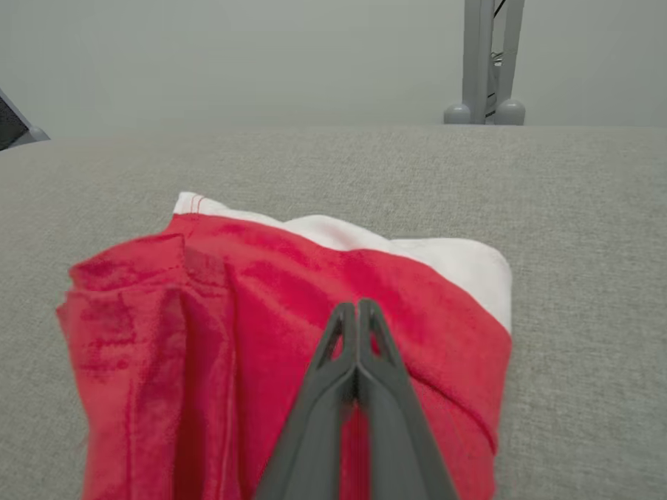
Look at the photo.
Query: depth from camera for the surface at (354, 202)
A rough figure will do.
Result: Roughly 23cm.
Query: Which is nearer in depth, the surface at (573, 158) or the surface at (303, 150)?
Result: The surface at (573, 158).
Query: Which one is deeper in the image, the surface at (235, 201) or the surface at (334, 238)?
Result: The surface at (235, 201).
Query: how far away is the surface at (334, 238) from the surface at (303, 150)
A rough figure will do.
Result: Roughly 16cm.
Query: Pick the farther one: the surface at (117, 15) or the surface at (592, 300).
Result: The surface at (117, 15).
